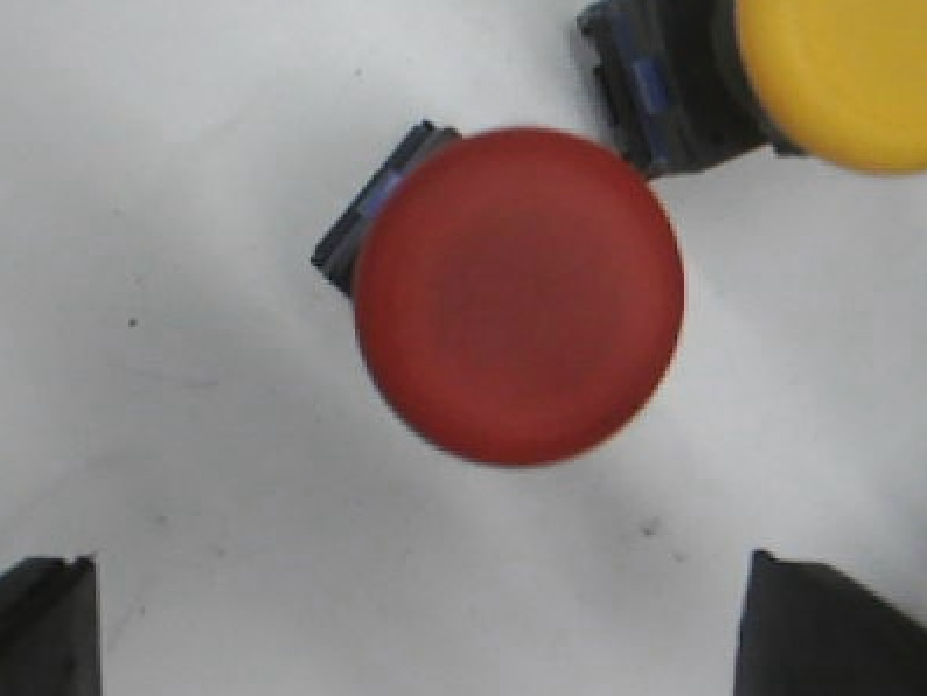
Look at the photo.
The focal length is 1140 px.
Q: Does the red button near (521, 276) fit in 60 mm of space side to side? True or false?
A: true
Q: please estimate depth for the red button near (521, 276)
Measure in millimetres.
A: approx. 130 mm
